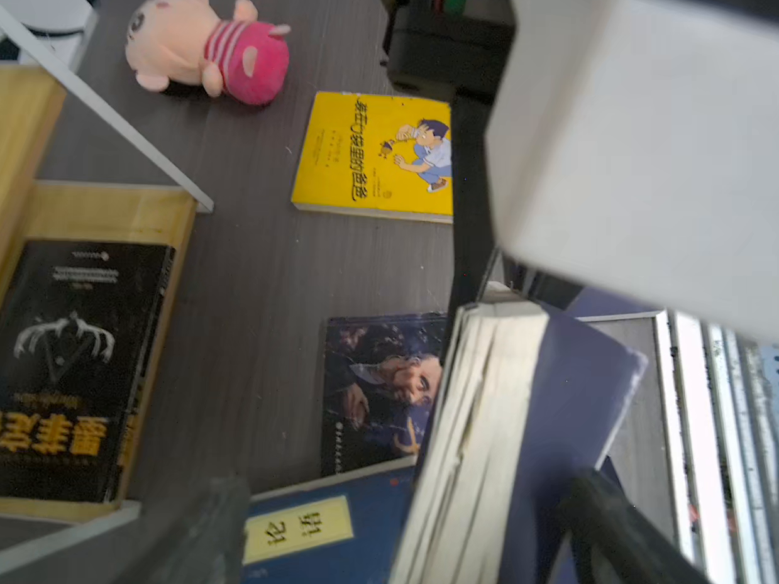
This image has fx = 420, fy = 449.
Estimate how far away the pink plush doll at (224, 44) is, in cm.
44.1
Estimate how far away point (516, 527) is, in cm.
8.9
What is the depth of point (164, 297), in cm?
40.2
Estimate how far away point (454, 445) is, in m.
0.085
